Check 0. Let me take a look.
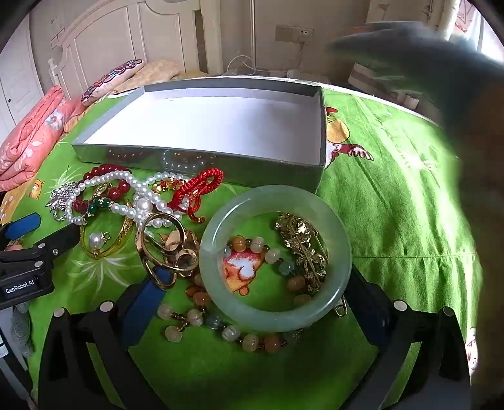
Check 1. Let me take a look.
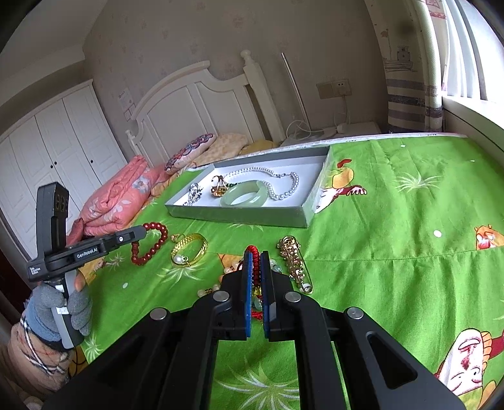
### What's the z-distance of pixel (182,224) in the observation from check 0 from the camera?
4.9 inches

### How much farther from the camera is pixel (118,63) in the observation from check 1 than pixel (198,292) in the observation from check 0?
44.2 inches

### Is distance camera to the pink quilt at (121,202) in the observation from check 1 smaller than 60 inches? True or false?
true

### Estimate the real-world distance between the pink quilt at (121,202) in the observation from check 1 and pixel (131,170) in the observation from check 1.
10.9 inches

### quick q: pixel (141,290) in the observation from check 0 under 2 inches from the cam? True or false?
false

